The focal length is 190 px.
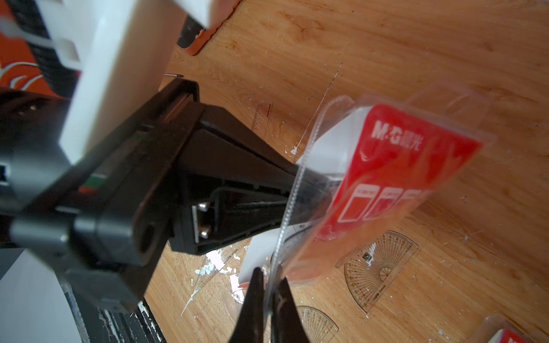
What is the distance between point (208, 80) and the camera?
444 millimetres

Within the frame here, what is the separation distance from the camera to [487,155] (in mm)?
241

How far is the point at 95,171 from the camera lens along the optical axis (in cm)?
7.0

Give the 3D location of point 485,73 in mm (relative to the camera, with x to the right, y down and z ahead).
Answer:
(303, -122, 268)

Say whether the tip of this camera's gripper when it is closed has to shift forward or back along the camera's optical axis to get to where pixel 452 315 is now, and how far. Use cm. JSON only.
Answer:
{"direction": "forward", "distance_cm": 11.5}

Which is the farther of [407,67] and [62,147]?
[407,67]

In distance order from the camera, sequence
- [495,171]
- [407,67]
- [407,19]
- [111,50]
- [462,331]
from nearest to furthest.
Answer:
[111,50] → [462,331] → [495,171] → [407,67] → [407,19]

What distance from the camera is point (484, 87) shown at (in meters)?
0.26

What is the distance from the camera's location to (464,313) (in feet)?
0.68

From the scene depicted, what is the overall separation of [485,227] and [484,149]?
91mm

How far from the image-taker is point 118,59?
0.07 metres

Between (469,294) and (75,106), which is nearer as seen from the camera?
(75,106)

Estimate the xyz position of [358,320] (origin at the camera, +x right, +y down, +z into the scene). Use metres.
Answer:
(0.109, 0.175, 0.234)

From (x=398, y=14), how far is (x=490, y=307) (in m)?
0.41

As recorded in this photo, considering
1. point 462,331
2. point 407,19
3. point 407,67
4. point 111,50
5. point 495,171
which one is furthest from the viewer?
point 407,19

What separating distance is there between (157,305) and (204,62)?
47.9 cm

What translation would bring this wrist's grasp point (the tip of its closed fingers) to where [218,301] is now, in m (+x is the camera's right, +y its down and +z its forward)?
(-0.076, 0.140, 0.198)

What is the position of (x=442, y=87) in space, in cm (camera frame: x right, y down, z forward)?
(25.5, -10.8, 28.0)

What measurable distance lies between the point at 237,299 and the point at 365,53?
430mm

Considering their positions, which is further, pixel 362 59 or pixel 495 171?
pixel 362 59

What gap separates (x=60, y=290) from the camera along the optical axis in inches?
15.70

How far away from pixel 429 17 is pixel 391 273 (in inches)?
14.91

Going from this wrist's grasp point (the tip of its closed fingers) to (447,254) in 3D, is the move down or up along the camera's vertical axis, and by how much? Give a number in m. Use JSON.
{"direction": "down", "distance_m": 0.045}

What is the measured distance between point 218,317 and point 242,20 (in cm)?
57.0

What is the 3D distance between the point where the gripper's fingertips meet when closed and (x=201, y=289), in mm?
272

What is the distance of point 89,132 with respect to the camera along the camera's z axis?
0.07m

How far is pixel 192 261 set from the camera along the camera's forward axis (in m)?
0.33
